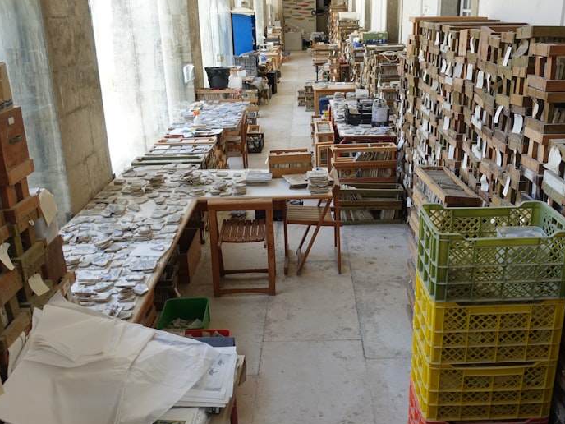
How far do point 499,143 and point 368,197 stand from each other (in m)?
3.98

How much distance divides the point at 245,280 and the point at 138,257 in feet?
6.27

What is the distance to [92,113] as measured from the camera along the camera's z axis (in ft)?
20.7

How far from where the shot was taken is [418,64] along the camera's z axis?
6.69m

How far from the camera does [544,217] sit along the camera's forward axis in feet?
9.89

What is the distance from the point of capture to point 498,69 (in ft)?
12.5

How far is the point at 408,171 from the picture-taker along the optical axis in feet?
23.8

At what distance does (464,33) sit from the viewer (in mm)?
4716

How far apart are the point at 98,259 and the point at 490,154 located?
338 centimetres

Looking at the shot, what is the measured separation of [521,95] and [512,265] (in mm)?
1330

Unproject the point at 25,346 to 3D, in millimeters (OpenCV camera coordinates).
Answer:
(-1297, 677, 2789)

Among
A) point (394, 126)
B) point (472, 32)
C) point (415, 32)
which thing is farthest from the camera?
point (394, 126)

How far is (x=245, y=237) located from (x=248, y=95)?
740 cm

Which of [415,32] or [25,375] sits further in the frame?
[415,32]

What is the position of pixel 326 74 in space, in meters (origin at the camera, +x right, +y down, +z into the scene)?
(1.54, -4.81, 18.33)

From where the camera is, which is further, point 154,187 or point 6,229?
point 154,187

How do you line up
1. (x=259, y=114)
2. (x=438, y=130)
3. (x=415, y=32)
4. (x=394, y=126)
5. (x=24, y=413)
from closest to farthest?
(x=24, y=413) < (x=438, y=130) < (x=415, y=32) < (x=394, y=126) < (x=259, y=114)

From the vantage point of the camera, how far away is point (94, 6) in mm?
7069

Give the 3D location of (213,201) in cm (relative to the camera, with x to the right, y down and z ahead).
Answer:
(-73, -11, 573)

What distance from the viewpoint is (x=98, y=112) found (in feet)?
21.5

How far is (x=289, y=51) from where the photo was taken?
36.7 metres

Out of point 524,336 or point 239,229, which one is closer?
point 524,336

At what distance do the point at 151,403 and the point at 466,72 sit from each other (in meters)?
3.82
